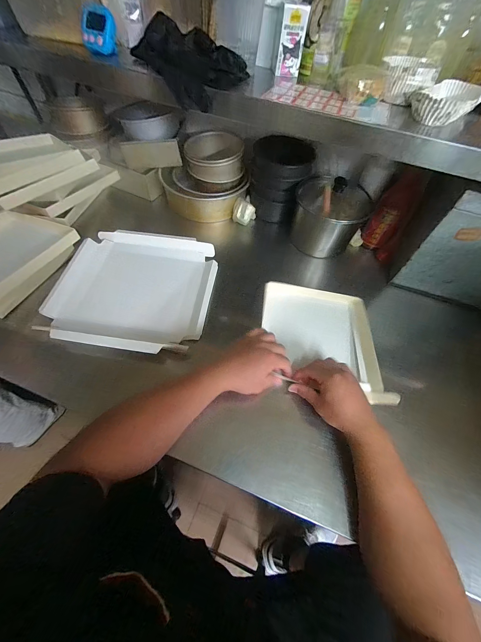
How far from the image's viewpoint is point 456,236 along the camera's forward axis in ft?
1.658

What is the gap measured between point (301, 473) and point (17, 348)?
658 mm

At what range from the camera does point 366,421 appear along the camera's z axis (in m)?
0.381

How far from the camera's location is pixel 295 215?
68.5 cm

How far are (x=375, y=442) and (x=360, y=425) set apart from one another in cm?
2.9

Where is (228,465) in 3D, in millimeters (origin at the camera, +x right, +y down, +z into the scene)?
(-20, 239, 414)

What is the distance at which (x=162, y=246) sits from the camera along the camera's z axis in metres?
0.669

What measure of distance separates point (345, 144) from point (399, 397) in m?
0.610

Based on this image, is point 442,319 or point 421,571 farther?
point 442,319

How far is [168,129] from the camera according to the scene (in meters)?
0.697

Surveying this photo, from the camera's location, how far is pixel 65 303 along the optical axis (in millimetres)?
534

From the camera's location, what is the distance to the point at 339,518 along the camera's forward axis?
0.382 meters

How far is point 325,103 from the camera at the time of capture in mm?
418

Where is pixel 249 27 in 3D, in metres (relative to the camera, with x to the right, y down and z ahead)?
(0.016, -0.511, 0.436)

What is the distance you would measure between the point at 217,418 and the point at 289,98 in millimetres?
560

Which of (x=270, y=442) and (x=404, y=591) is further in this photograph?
(x=270, y=442)

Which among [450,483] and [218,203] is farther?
[218,203]

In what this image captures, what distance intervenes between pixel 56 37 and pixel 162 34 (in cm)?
21.5

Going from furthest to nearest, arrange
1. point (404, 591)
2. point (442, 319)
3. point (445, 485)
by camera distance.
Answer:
point (442, 319)
point (445, 485)
point (404, 591)

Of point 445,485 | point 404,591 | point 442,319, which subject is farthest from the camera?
point 442,319

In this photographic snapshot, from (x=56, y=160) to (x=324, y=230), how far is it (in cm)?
65.0

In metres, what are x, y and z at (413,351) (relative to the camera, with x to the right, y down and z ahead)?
(0.493, 0.086, 0.714)

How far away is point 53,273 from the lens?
57.9 centimetres
